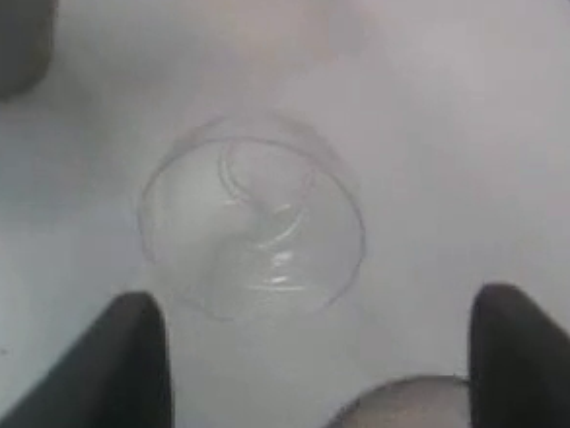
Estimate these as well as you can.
The distance between the lens and point (374, 304) is 44 centimetres.
In this photo, of point (353, 275) and point (528, 405), the more distant one is point (353, 275).
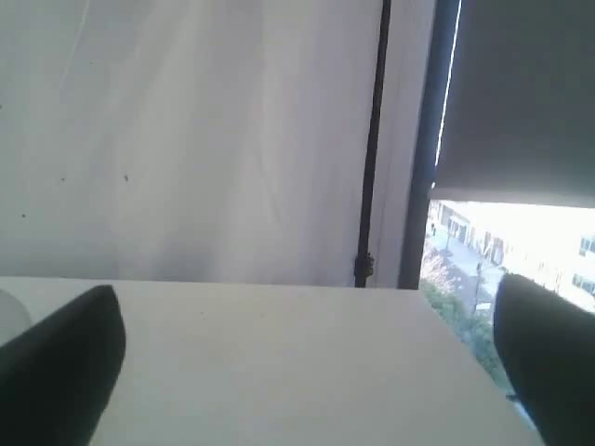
The distance between the lens and point (41, 337) is 9 centimetres.
In this photo, of point (563, 337) and point (80, 255), the more distant one is point (80, 255).
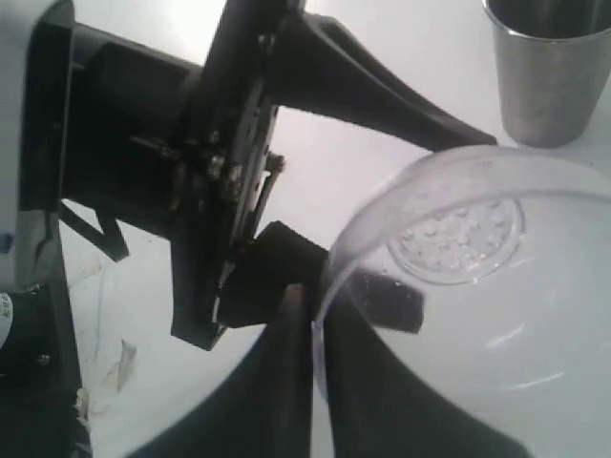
The distance between the lens and point (22, 303) is 46 centimetres.
In this photo, of point (313, 151) and point (461, 423), the more distant one is point (313, 151).
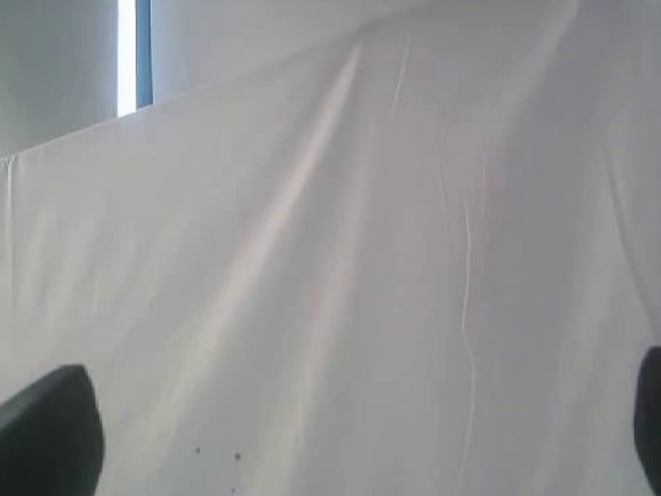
The distance between the lens and point (421, 304) is 45 centimetres.
In this photo, of point (591, 266) and point (439, 100), the more distant one is point (439, 100).
